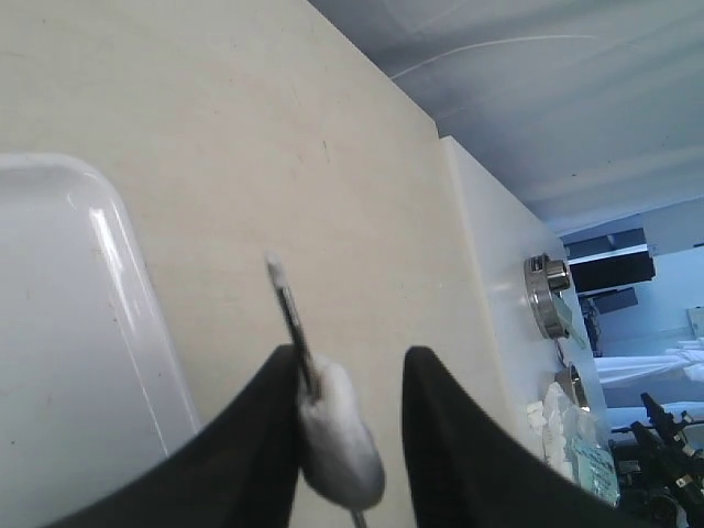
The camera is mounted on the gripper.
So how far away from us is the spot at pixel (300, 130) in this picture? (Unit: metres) ~0.498 m
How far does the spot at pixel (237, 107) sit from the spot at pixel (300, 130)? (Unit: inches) ~3.6 in
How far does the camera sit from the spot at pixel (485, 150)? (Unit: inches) ~53.3 in
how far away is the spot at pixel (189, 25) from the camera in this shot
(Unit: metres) ~0.389 m
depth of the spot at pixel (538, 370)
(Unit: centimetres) ~110.6 cm
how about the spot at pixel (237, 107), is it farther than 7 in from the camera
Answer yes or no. Yes
